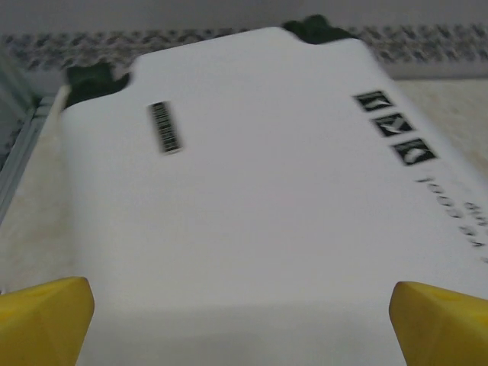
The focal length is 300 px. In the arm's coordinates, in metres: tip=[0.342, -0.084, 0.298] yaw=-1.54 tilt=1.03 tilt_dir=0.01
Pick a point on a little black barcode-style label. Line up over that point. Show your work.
Little black barcode-style label: at (165, 127)
Spot straight below the gripper: (236, 331)
Gap right in the picture ≈ -0.057 m
Gap up in the picture ≈ 0.145 m
Picture right, in the arm's axes = (cos(yaw), sin(yaw)) = (cos(-1.54), sin(-1.54)) = (0.031, -1.000)
Picture up, in the arm's axes = (-sin(yaw), cos(yaw)) = (1.000, 0.031)
Move = gap right × picture right + gap up × picture up = -0.057 × (0.031, -1.000) + 0.145 × (1.000, 0.031) = (0.143, 0.061) m
New position = tip + move = (0.342, -0.084) + (0.143, 0.061) = (0.485, -0.023) m
Length of the move = √(0.143² + 0.061²) = 0.155 m
Lined up before the move (within 0.02 m)? 0.155 ≥ 0.02, so no
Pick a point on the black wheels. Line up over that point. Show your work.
Black wheels: at (91, 76)
Spot straight below the gripper: (236, 331)
Gap right in the picture ≈ -0.143 m
Gap up in the picture ≈ 0.226 m
Picture right, in the arm's axes = (cos(yaw), sin(yaw)) = (cos(-1.54), sin(-1.54)) = (0.031, -1.000)
Picture up, in the arm's axes = (-sin(yaw), cos(yaw)) = (1.000, 0.031)
Move = gap right × picture right + gap up × picture up = -0.143 × (0.031, -1.000) + 0.226 × (1.000, 0.031) = (0.222, 0.150) m
New position = tip + move = (0.342, -0.084) + (0.222, 0.150) = (0.564, 0.066) m
Length of the move = √(0.222² + 0.150²) = 0.268 m
Lined up before the move (within 0.02 m)? 0.268 ≥ 0.02, so no
